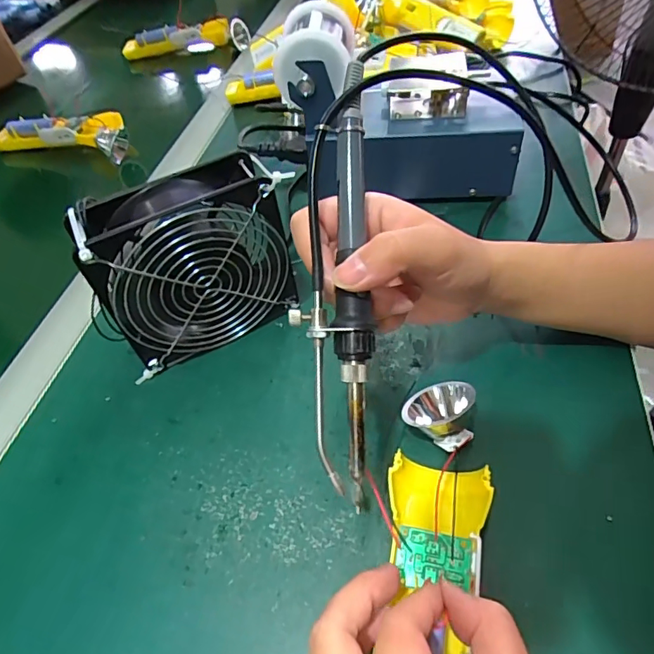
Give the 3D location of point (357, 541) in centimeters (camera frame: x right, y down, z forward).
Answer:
(1.7, 11.7, 27.0)

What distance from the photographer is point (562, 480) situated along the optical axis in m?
0.276

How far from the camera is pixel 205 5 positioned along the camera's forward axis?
1.052 meters

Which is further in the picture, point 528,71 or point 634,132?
point 634,132

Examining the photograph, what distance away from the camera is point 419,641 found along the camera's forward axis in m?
0.180

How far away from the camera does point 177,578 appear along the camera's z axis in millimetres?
269

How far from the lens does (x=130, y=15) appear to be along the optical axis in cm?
91.6

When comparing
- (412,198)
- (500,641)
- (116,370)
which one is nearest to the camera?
(500,641)

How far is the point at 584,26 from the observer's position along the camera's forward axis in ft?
1.814

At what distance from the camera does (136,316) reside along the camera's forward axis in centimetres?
30.7

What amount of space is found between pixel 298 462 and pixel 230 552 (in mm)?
61

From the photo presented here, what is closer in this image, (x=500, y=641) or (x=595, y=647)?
(x=500, y=641)

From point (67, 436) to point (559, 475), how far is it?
311 mm

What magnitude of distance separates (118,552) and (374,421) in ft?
0.541

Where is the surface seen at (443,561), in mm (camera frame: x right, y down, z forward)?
(56, 111, 236)

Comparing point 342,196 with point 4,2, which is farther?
point 4,2

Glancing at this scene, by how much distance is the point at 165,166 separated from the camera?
61.6 cm

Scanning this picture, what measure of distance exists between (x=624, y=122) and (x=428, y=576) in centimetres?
75.7

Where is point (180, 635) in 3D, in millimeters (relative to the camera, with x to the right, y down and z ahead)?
(-73, 154, 253)

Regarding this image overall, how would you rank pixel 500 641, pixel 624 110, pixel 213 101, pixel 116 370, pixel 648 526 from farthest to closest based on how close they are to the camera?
1. pixel 624 110
2. pixel 213 101
3. pixel 116 370
4. pixel 648 526
5. pixel 500 641

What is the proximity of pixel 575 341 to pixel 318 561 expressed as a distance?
0.722 feet

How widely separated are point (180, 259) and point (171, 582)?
18.1 centimetres

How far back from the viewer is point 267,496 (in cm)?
29.1
